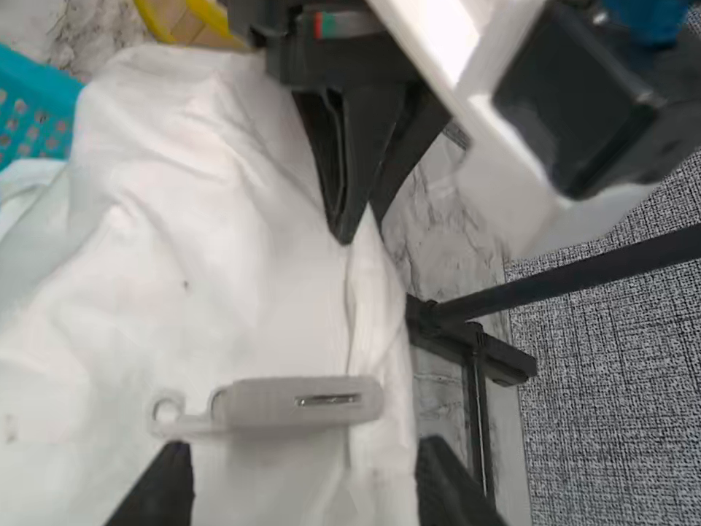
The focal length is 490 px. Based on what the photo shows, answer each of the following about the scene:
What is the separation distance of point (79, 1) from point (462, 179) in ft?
1.34

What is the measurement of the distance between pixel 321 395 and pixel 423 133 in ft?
0.30

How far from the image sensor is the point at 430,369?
0.56m

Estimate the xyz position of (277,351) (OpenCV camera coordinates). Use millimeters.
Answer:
(-27, 28, 176)

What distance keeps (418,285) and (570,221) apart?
0.50 metres

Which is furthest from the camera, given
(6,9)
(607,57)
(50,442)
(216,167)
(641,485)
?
(641,485)

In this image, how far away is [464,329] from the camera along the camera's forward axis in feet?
1.84

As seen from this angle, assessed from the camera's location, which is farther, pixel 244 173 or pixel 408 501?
pixel 244 173

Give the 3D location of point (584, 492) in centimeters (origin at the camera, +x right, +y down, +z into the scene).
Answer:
(26.2, 23.7, 62.1)

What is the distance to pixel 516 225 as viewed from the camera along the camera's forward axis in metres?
0.11

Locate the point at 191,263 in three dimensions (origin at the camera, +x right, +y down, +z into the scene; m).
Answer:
(-0.058, -0.001, 0.173)

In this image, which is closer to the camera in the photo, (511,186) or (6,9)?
(511,186)

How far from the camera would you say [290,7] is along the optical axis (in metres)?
0.13

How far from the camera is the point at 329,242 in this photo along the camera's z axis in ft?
0.67

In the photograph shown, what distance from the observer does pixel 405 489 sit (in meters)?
0.17

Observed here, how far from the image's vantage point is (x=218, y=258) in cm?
17.7

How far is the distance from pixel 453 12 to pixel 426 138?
0.06 meters

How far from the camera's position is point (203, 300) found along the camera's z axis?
170mm

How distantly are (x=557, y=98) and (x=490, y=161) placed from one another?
19mm

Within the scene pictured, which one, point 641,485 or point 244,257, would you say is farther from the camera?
point 641,485

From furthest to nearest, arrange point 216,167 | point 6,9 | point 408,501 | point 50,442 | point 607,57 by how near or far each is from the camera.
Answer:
point 6,9
point 216,167
point 408,501
point 50,442
point 607,57

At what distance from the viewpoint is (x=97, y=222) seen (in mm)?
170

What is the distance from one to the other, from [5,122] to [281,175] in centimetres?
16.5
